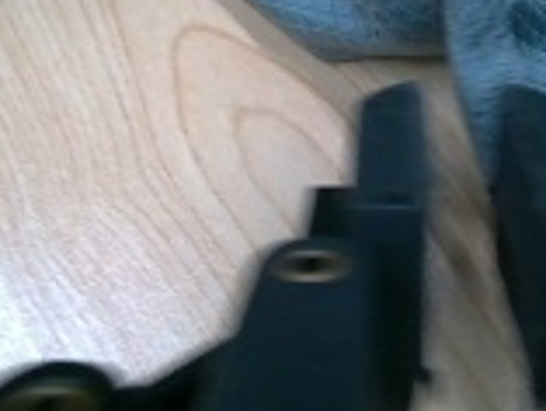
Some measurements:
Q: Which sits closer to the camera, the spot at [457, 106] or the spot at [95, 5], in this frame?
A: spot at [457, 106]
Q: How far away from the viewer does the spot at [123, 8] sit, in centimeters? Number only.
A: 14.7
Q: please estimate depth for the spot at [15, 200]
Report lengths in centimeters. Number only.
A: 13.6
